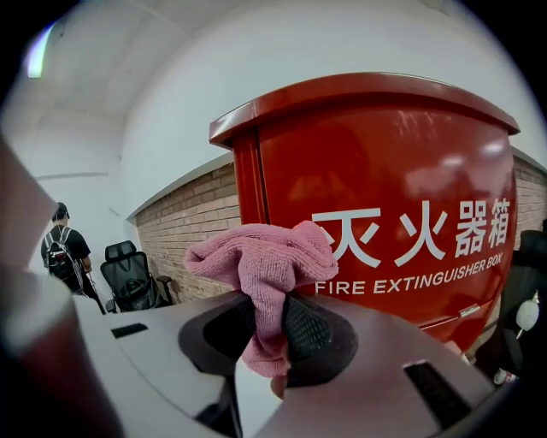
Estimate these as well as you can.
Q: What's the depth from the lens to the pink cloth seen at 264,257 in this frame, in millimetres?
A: Roughly 72 mm from the viewpoint.
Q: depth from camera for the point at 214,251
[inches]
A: Around 3.3 in.
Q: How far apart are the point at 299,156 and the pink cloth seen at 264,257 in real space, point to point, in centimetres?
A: 7.0 cm
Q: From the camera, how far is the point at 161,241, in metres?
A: Roughly 1.021 m.
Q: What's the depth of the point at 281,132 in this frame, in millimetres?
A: I'd estimate 84 mm.
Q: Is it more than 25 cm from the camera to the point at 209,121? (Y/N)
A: Y
